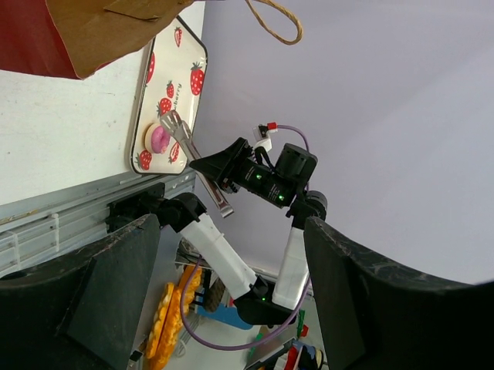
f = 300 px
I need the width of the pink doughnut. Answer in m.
0.058 metres
